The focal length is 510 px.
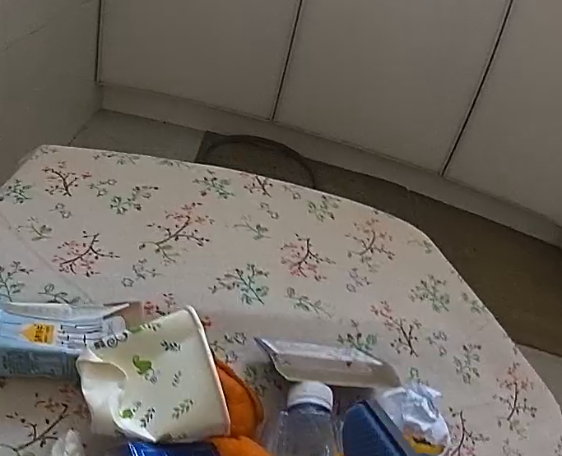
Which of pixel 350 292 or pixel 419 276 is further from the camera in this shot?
pixel 419 276

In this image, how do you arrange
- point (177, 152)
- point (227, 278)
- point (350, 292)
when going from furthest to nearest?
1. point (177, 152)
2. point (350, 292)
3. point (227, 278)

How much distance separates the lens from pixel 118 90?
108.7cm

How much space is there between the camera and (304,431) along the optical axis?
0.295 m

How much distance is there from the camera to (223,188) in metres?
0.517

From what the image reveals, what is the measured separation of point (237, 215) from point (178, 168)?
0.288 ft

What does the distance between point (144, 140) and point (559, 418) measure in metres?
0.933

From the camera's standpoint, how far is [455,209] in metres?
1.191

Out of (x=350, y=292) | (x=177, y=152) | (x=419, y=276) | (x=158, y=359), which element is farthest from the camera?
(x=177, y=152)

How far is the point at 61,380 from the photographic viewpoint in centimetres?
31.6

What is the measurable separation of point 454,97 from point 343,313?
73.8 cm

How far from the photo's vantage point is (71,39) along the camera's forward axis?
84.8cm

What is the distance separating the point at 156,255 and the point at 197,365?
16.7cm

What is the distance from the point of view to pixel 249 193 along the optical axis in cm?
52.3

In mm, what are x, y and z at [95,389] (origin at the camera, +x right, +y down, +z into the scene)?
(-106, 95, 274)

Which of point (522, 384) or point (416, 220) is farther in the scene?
point (416, 220)

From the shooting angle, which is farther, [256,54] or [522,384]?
[256,54]

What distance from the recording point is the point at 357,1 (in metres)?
0.906

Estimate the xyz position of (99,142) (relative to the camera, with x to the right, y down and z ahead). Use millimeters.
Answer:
(-379, -187, 1021)

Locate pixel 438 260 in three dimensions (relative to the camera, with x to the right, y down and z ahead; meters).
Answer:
(0.177, 0.033, 0.543)

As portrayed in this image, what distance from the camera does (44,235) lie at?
416 mm

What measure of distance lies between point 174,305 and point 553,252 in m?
1.146

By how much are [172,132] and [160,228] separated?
70.6 cm
